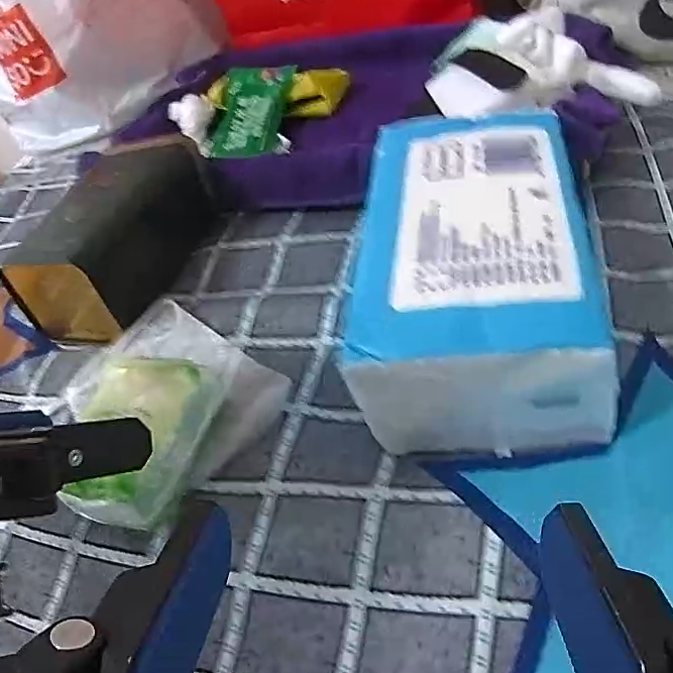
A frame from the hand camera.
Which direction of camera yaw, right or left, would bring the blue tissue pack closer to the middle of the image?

right

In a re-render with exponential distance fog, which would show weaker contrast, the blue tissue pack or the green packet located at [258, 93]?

the green packet

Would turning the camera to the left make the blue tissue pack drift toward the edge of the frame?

yes

